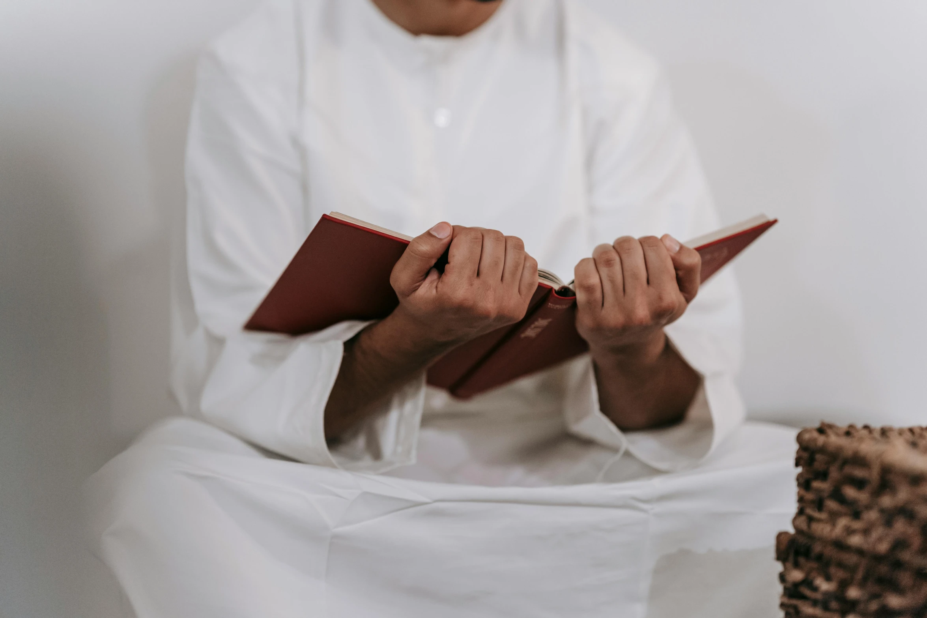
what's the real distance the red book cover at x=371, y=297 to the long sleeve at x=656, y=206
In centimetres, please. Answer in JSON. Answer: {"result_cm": 32.5}
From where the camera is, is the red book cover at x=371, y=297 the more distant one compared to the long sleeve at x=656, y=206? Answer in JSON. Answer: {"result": false}
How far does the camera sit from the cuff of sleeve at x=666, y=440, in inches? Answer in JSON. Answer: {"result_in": 31.2}
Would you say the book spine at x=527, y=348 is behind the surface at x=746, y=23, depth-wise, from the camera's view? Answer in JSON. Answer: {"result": false}
